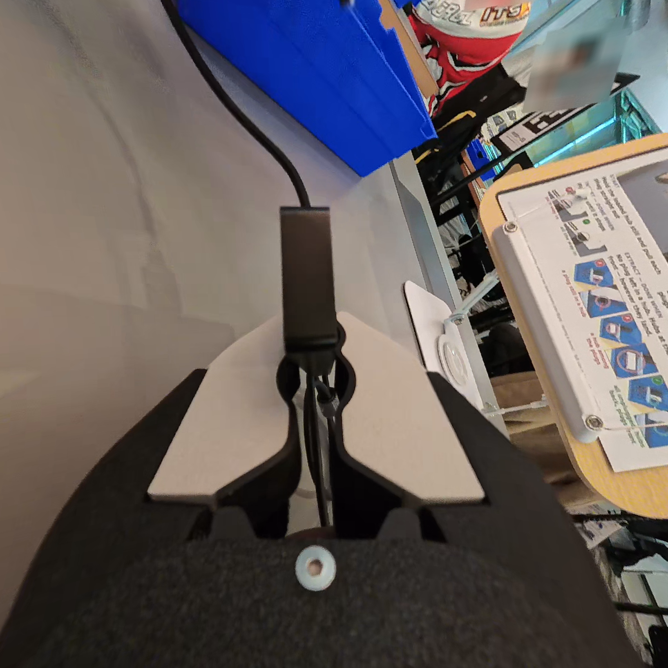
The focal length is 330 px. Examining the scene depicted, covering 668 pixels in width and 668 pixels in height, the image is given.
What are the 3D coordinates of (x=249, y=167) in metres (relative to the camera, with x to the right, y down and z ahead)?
(-0.070, -0.135, 0.266)

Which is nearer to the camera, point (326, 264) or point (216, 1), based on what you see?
point (326, 264)

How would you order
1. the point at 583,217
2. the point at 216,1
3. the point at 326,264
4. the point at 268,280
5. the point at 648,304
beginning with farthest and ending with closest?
the point at 583,217, the point at 648,304, the point at 216,1, the point at 268,280, the point at 326,264

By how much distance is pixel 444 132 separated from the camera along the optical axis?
1.304 metres

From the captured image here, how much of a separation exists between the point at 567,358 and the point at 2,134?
38.5 cm

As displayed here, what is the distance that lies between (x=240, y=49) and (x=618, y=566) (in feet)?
23.259

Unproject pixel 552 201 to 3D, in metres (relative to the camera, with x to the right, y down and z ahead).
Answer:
(0.224, -0.137, 0.356)

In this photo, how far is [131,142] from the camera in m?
0.184

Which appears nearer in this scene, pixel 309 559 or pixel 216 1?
pixel 309 559

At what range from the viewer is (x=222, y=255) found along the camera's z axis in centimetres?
20.8

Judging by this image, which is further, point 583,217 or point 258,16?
point 583,217

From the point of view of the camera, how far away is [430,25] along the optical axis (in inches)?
37.77

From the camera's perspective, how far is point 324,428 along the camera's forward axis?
225 millimetres

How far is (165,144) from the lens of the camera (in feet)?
0.669

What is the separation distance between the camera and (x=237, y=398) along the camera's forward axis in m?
0.083

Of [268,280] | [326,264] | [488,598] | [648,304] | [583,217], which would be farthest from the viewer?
[583,217]

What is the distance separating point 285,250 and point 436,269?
1.880 ft

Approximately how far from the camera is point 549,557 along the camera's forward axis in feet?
0.183

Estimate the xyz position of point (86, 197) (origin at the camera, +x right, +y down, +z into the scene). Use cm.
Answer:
(-11.9, -6.5, 15.2)

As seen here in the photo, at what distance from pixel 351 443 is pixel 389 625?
3.3 cm

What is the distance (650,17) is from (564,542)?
710.4cm

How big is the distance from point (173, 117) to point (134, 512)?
24.9 cm

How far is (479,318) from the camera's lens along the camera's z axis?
8.183 ft
